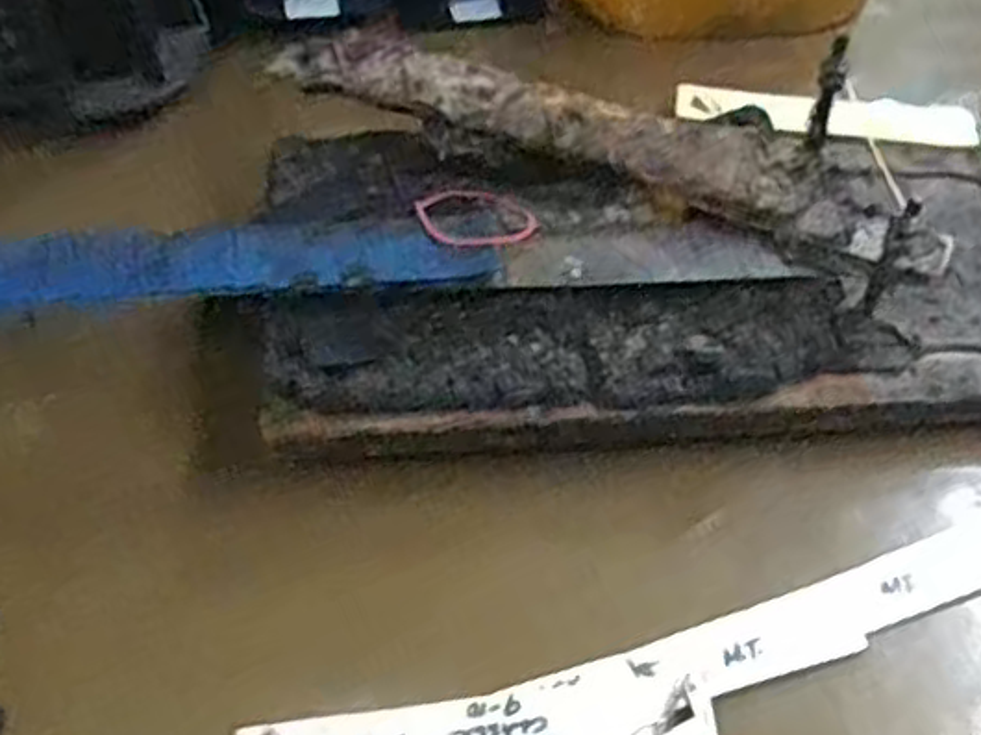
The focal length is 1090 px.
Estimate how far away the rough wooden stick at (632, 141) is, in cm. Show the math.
Edges: (309, 39), (904, 240)
Real span ≈ 25.9 cm
Span in the image = √((904 - 309)² + (240 - 39)²) = 628 px
Depth = focal length · real span / span in the image = 1090 · 25.9 / 628 = 45.0 cm
